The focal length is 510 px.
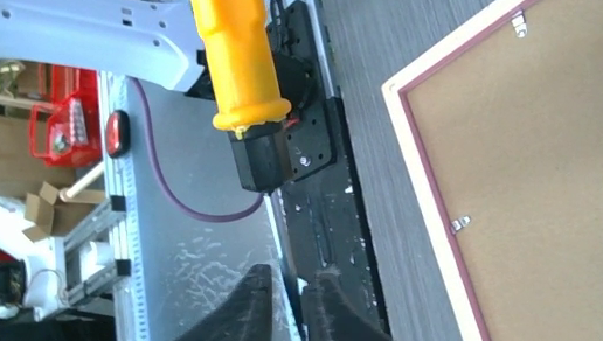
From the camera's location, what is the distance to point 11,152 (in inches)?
125.89

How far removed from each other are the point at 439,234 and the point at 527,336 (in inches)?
3.97

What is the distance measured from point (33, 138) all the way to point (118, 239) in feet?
9.21

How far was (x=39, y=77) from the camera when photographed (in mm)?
3432

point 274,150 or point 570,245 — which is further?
point 570,245

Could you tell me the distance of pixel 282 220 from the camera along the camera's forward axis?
576mm

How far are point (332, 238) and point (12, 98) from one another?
3.37m

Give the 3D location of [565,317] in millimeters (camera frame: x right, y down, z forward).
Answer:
(181, 101, 338)

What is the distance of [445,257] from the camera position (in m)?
0.40

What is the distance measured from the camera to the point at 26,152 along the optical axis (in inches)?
128.24

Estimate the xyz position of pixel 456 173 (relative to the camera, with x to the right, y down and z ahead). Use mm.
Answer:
(127, 3, 415)

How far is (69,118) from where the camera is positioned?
2939 mm

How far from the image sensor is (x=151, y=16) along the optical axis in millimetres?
436

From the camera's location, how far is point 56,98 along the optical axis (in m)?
3.31

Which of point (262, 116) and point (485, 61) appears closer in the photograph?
point (262, 116)

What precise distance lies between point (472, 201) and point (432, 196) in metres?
0.03

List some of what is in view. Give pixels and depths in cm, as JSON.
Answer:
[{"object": "small metal clips", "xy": [459, 221], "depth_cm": 40.7}]

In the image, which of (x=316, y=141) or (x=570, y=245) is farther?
(x=316, y=141)
